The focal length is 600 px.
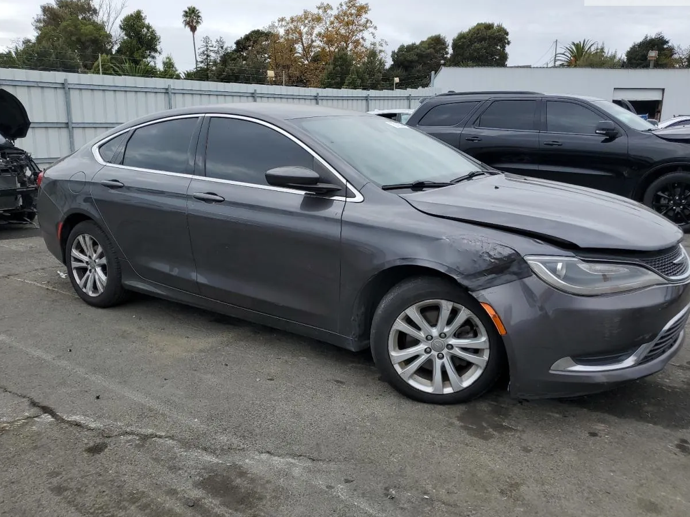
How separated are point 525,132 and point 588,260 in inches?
230

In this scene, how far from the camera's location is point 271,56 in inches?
2079

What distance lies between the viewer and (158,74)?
31811mm

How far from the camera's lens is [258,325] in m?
4.58

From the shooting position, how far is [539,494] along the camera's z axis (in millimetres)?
2514

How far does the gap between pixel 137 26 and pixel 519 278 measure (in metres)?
52.2

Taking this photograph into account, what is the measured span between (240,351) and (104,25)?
63.8m

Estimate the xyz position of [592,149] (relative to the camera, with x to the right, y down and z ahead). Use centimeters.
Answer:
(323, -143, 781)

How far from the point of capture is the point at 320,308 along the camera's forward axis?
11.8 feet

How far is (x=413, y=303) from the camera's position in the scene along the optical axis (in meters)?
3.18

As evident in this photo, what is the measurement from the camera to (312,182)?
136 inches

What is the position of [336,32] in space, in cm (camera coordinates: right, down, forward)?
(-73, -1921, 5087)

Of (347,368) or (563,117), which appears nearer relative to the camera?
(347,368)

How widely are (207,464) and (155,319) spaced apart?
2198mm

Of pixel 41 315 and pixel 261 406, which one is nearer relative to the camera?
pixel 261 406

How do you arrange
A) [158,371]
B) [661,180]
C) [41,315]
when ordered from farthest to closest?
1. [661,180]
2. [41,315]
3. [158,371]

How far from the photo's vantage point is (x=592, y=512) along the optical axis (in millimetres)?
2393

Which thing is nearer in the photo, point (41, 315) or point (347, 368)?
point (347, 368)

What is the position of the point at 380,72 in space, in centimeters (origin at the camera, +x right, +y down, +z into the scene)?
(294, -1556, 5016)

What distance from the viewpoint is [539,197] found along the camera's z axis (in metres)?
3.48

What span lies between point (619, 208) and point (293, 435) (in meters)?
2.22

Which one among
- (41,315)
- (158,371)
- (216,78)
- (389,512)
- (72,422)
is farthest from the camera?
(216,78)

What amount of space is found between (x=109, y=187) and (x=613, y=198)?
3.58 m
